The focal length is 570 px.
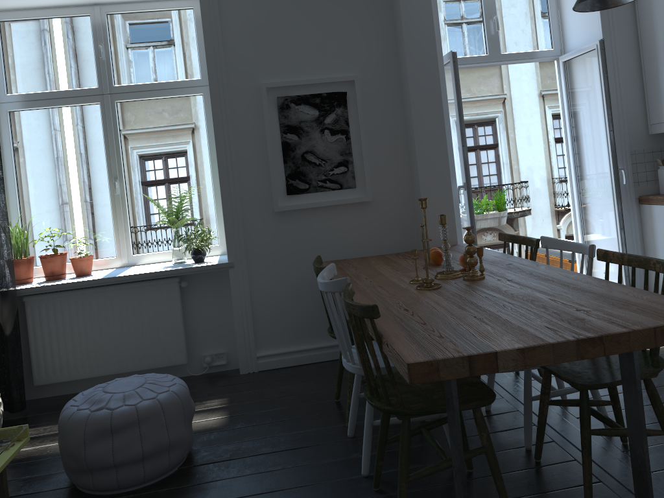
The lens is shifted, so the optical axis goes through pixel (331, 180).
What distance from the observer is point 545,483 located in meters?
2.20

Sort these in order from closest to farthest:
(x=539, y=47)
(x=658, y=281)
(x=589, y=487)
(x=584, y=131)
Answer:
1. (x=589, y=487)
2. (x=658, y=281)
3. (x=584, y=131)
4. (x=539, y=47)

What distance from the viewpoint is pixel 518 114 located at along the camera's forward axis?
12889mm

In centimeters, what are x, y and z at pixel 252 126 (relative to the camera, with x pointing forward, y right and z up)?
(394, -55, 37)

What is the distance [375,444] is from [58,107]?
3259 millimetres

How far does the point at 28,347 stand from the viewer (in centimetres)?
384

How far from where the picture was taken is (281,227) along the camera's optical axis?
396 centimetres

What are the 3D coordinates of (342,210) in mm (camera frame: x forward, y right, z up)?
(4017, 75, -207)

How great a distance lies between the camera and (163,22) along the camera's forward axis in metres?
4.35

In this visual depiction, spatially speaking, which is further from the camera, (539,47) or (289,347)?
(539,47)

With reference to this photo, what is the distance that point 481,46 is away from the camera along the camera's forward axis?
84.8 ft

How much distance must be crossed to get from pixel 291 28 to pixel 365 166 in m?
1.10

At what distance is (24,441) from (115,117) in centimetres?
256

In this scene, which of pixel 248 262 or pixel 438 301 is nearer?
pixel 438 301

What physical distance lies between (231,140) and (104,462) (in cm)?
210

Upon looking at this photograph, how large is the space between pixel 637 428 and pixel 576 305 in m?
0.42

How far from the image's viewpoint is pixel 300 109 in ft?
13.1

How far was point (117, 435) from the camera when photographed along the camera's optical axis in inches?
96.7

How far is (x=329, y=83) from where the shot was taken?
13.2ft

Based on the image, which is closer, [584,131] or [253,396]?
[253,396]

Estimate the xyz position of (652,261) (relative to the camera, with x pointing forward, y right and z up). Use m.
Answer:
(2.21, 1.24, -0.31)

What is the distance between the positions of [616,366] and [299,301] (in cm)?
225

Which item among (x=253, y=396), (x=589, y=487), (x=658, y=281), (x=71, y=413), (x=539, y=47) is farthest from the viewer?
(x=539, y=47)
